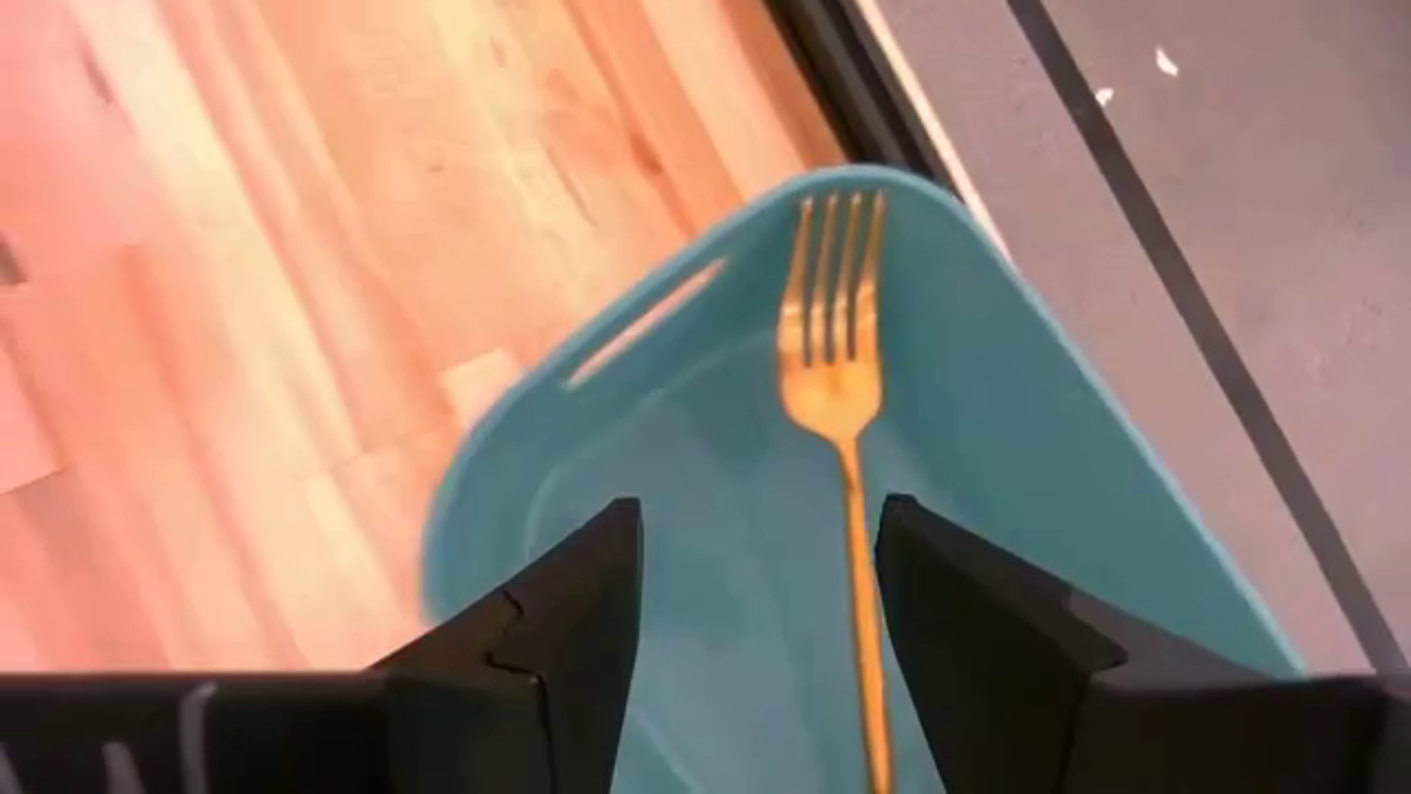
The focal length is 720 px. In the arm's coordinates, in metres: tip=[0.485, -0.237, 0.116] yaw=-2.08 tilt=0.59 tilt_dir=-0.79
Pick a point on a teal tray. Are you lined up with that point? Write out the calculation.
Teal tray: pixel (1002, 437)
Where the gripper would land: (667, 538)
Offset right in the picture ≈ 0.094 m
Offset up in the picture ≈ 0.028 m
Picture right, in the arm's axes = (cos(yaw), sin(yaw)) = (cos(-2.08), sin(-2.08)) = (-0.487, -0.873)
Picture up, in the arm's axes = (-sin(yaw), cos(yaw)) = (0.873, -0.487)
Move = offset right × picture right + offset up × picture up = 0.094 × (-0.487, -0.873) + 0.028 × (0.873, -0.487) = (-0.021, -0.096) m
New position = tip + move = (0.485, -0.237) + (-0.021, -0.096) = (0.464, -0.333) m
Length of the move = √((-0.021)² + (-0.096)²) = 0.098 m
Lined up (within 0.02 m)? 0.098 ≥ 0.02, so no
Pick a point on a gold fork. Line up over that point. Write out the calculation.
Gold fork: pixel (830, 371)
Where the gripper would land: (667, 538)
Offset right in the picture ≈ 0.037 m
Offset up in the picture ≈ 0.044 m
Picture right, in the arm's axes = (cos(yaw), sin(yaw)) = (cos(-2.08), sin(-2.08)) = (-0.487, -0.873)
Picture up, in the arm's axes = (-sin(yaw), cos(yaw)) = (0.873, -0.487)
Move = offset right × picture right + offset up × picture up = 0.037 × (-0.487, -0.873) + 0.044 × (0.873, -0.487) = (0.020, -0.054) m
New position = tip + move = (0.485, -0.237) + (0.020, -0.054) = (0.505, -0.291) m
Length of the move = √(0.020² + (-0.054)²) = 0.058 m
Already lined up (within 0.02 m)? 0.058 ≥ 0.02, so no
